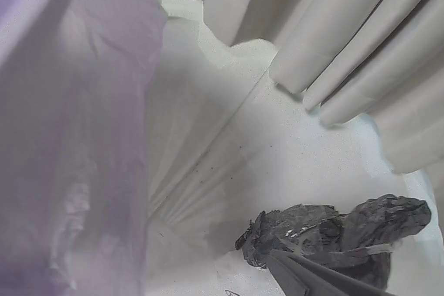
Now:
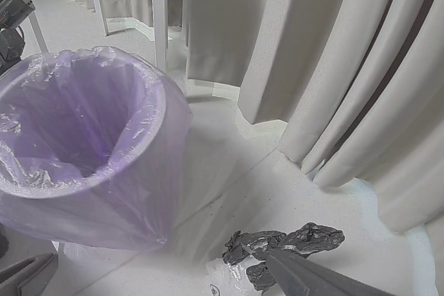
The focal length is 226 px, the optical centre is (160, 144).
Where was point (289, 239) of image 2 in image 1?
[359, 222]
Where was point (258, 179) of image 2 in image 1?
[251, 120]
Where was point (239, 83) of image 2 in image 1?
out of view
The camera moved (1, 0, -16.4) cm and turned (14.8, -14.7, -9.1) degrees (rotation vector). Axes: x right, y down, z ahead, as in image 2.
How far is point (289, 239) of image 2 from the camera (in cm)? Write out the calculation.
Match in image 1: (359, 222)
Lens distortion: too large to triangulate
Depth by eye: about 23.4 cm
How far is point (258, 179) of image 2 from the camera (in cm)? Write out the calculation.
Match in image 1: (251, 120)
Lens distortion: too large to triangulate
Depth by eye: about 43.9 cm
